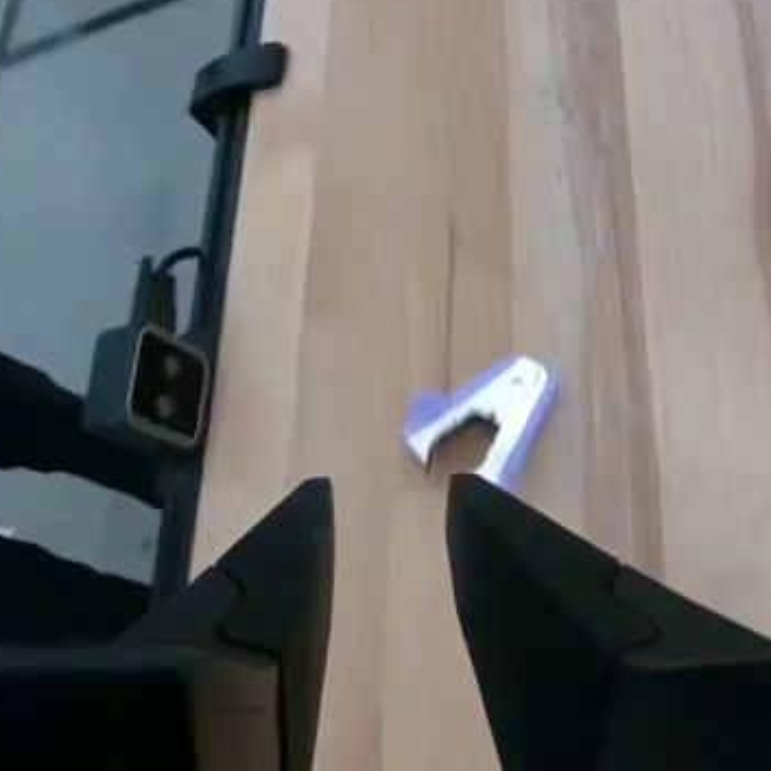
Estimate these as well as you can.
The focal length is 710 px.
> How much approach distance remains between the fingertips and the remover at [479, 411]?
~13.5 cm
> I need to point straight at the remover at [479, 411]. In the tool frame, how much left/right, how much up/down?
4.6 cm right / 4.3 cm down
